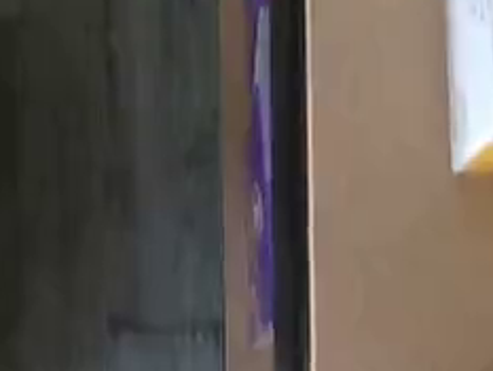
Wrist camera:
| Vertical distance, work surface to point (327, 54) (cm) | 0 |
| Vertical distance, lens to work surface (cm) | 25 |
